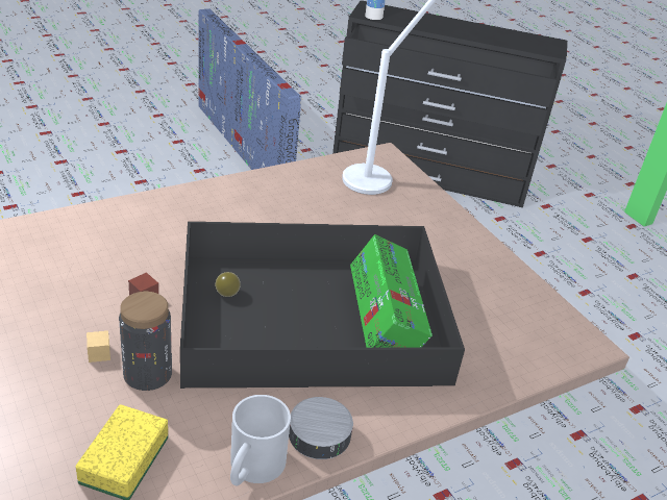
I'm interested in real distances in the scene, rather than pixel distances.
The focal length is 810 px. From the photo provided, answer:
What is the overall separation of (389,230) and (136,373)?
50.1 centimetres

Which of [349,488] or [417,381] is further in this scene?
[349,488]

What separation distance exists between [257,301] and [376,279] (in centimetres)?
19.8

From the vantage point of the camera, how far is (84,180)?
2825 mm

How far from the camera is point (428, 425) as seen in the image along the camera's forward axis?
3.729ft

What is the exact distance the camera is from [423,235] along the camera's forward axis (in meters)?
1.379

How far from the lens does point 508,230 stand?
9.341 ft

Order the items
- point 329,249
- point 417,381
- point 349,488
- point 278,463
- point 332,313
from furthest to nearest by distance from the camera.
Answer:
point 349,488 > point 329,249 > point 332,313 > point 417,381 > point 278,463

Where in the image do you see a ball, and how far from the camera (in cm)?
[227, 284], 127.9 cm

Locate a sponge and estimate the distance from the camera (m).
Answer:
[122,452], 1.004 m

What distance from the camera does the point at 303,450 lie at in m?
1.063

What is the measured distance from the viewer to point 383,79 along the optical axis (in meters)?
1.488

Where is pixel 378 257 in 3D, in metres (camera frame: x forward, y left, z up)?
(1.277, -0.071, -0.012)

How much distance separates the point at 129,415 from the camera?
3.452 feet

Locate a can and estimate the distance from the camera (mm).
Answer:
[320,427], 1068 mm

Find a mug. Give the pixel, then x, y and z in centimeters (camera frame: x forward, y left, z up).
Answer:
(258, 451), at (99.3, 9.1, -24.7)

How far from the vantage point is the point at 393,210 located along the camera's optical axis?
5.105ft

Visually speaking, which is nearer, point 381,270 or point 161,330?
point 161,330

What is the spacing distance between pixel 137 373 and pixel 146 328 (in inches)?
3.29

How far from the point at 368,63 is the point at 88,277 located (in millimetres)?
1582

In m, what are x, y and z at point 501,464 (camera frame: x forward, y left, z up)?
(2.022, -0.419, -0.533)
